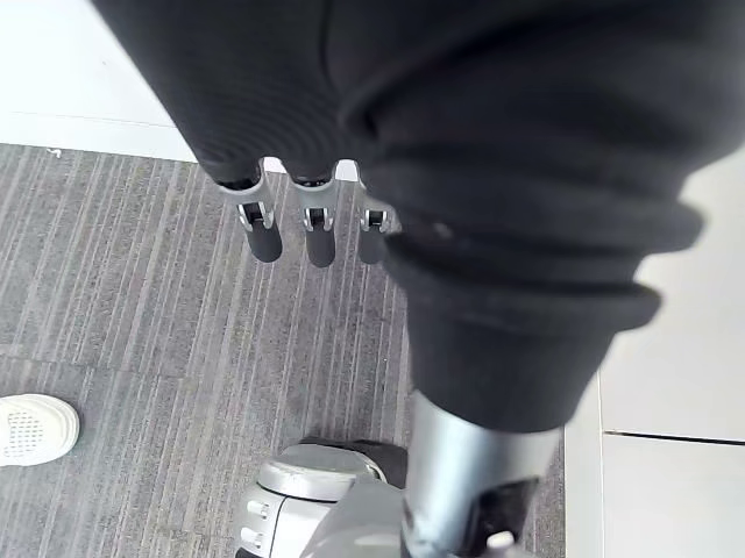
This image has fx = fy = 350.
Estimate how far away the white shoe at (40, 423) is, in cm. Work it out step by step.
Real span ≈ 10.6 cm
Edges: (40, 394), (40, 464)
Apparent span = 464 − 394 = 70 px
Depth = focal length × real span / apparent span = 350 × 10.6 / 70 = 53.0 cm
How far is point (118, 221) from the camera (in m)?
0.637
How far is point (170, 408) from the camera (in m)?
0.563
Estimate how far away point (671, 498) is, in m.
0.351
